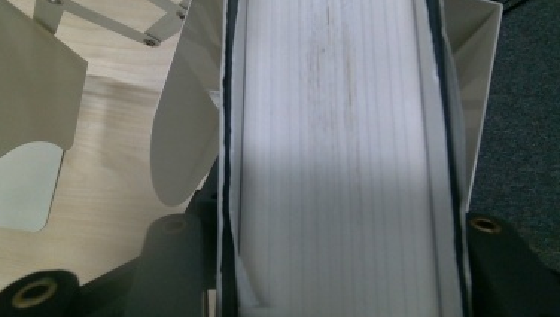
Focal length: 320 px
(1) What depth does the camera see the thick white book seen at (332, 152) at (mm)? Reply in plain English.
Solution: 68 mm from the camera.
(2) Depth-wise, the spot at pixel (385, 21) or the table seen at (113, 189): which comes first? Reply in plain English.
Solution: The spot at pixel (385, 21), I think.
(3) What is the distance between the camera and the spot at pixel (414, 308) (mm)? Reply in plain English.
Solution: 63 mm.
